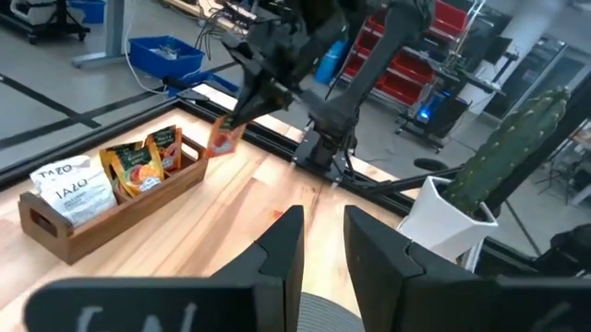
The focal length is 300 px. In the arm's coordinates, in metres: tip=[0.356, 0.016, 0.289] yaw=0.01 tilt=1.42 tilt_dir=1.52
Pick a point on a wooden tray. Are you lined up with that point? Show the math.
Wooden tray: at (68, 241)
Spot straight below the gripper: below the picture
Error right in the picture ≈ -0.183 m
Error up in the picture ≈ 0.157 m
Picture right, in the arm's axes = (cos(yaw), sin(yaw)) = (cos(0.01), sin(0.01)) = (1.000, 0.010)
Picture up, in the arm's axes = (-sin(yaw), cos(yaw)) = (-0.010, 1.000)
Move = error right × picture right + error up × picture up = -0.183 × (1.000, 0.010) + 0.157 × (-0.010, 1.000) = (-0.185, 0.155) m
Target = tip + move = (0.356, 0.016) + (-0.185, 0.155) = (0.171, 0.171) m
Distance to move = √((-0.185)² + 0.155²) = 0.241 m
Lined up (within 0.02 m)? 0.241 ≥ 0.02, so no
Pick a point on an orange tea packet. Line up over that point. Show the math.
Orange tea packet: at (224, 137)
Spot straight below the gripper: below the picture
Error right in the picture ≈ -0.071 m
Error up in the picture ≈ 0.321 m
Picture right, in the arm's axes = (cos(yaw), sin(yaw)) = (cos(0.01), sin(0.01)) = (1.000, 0.010)
Picture up, in the arm's axes = (-sin(yaw), cos(yaw)) = (-0.010, 1.000)
Move = error right × picture right + error up × picture up = -0.071 × (1.000, 0.010) + 0.321 × (-0.010, 1.000) = (-0.074, 0.320) m
Target = tip + move = (0.356, 0.016) + (-0.074, 0.320) = (0.282, 0.336) m
Distance to move = √((-0.074)² + 0.320²) = 0.328 m
Already lined up (within 0.02 m)? 0.328 ≥ 0.02, so no
